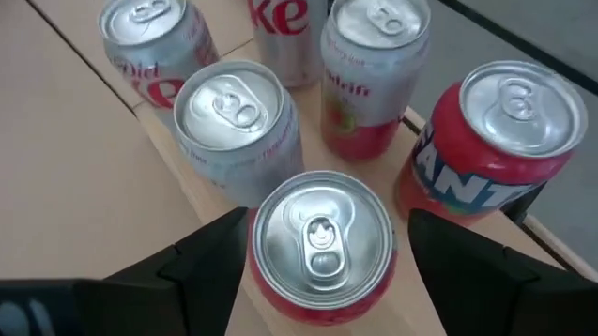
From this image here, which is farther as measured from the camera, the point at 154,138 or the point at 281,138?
the point at 154,138

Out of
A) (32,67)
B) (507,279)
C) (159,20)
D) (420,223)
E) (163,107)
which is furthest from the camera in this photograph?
(32,67)

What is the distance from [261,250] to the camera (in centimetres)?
11.8

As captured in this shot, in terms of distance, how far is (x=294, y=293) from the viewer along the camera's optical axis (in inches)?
4.35

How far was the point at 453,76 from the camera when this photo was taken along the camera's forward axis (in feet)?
4.37

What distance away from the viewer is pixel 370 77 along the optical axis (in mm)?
172

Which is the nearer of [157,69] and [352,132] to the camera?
[157,69]

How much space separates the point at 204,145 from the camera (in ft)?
0.47

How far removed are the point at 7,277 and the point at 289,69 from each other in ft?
1.02

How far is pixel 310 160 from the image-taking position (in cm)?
27.2

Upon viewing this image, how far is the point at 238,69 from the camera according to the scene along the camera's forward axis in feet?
0.53

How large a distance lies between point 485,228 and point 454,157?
0.410ft

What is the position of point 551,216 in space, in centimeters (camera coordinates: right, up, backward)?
(85.8, -16.4, -101.2)

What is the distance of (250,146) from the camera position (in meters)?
0.14

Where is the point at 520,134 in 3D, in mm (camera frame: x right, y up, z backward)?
(99, 15, -134)

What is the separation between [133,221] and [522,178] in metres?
0.30

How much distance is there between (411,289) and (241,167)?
0.525 feet

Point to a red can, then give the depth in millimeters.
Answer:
(322, 238), 119 millimeters
